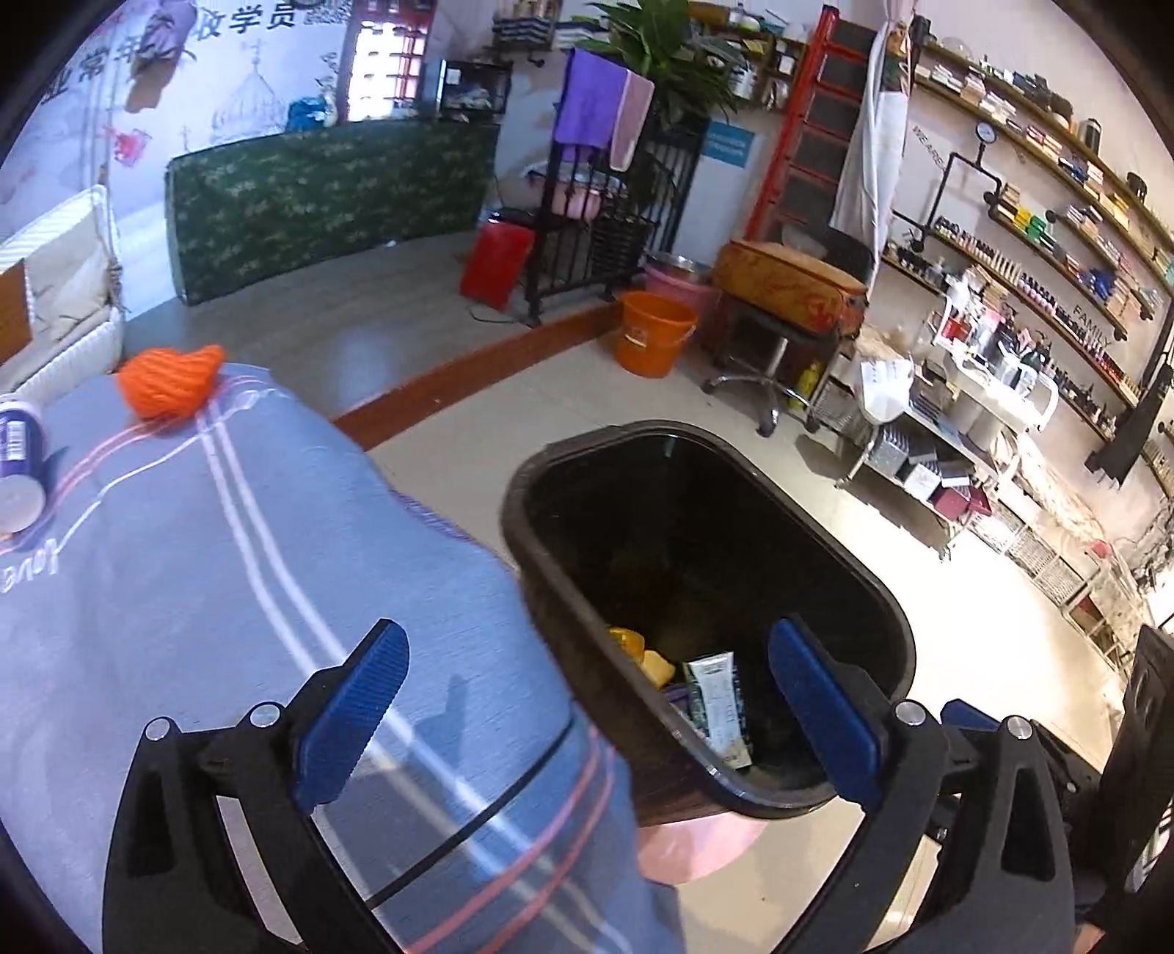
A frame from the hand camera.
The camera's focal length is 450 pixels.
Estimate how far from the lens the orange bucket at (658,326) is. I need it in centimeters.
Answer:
148.8
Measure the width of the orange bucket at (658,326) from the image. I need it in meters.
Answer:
0.233
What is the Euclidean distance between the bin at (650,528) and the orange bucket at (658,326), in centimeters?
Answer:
124.2
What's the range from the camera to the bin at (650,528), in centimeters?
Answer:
42.5
